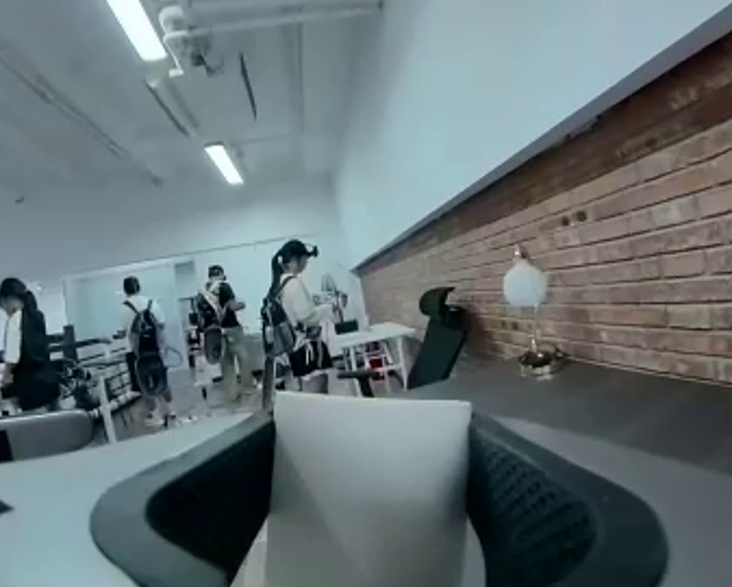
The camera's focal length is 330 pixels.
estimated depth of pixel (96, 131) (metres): 3.04
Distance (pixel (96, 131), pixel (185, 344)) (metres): 3.35
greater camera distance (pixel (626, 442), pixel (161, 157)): pixel (161, 157)
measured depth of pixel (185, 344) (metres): 4.92
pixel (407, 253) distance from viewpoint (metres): 2.57
